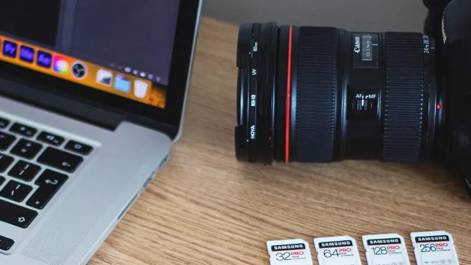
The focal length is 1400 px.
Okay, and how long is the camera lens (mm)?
122 millimetres end to end.
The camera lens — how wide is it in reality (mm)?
Around 80 millimetres, I'd say.
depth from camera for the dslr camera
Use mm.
I'd say 860 millimetres.
